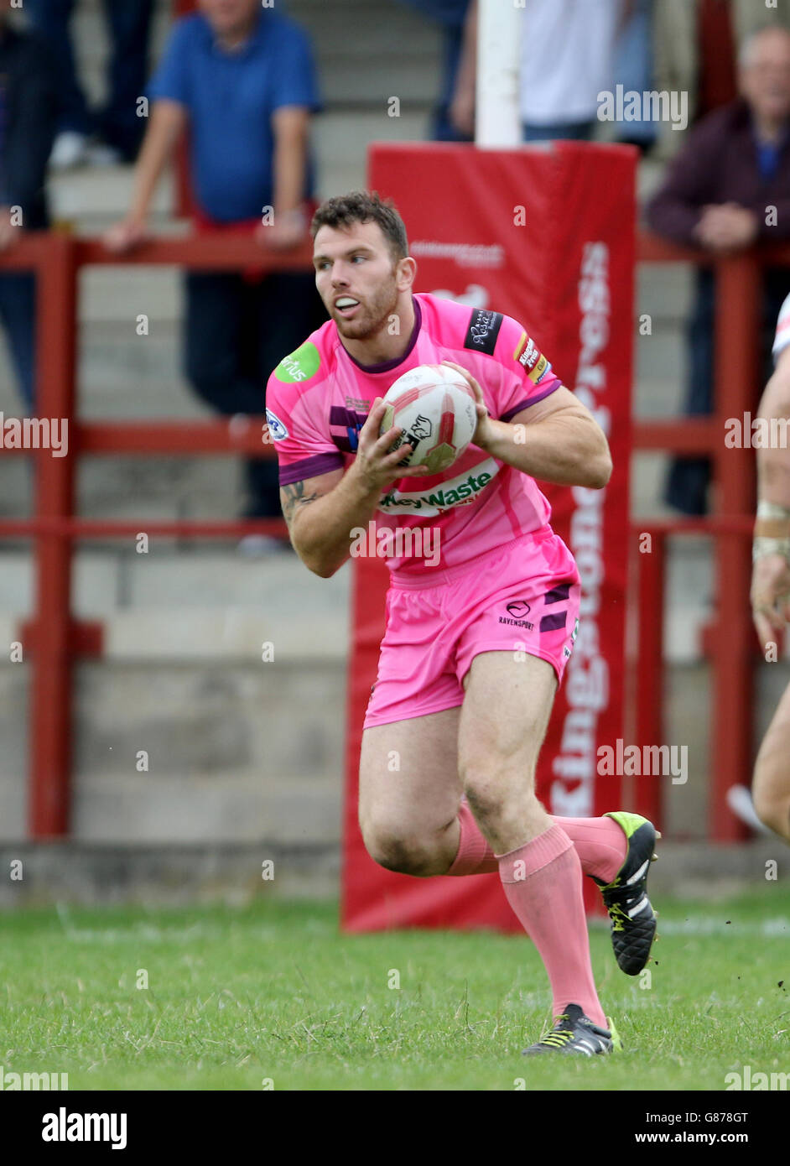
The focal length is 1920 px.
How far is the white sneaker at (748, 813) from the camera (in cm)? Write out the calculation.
Edges: (737, 785), (760, 834)
Actual span across the line of sight: about 28.9 cm
Span in pixels = sqrt((760 - 737)^2 + (834 - 785)^2) = 54 px
Distance = focal length * actual span / span in pixels = 1920 * 28.9 / 54 = 1027.6 cm
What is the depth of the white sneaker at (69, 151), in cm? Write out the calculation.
Edges: (67, 130), (67, 170)
Actual span across the line of sight: about 28.4 cm
Span in pixels = 170 - 130 = 40 px
Distance = focal length * actual span / span in pixels = 1920 * 28.4 / 40 = 1363.2 cm
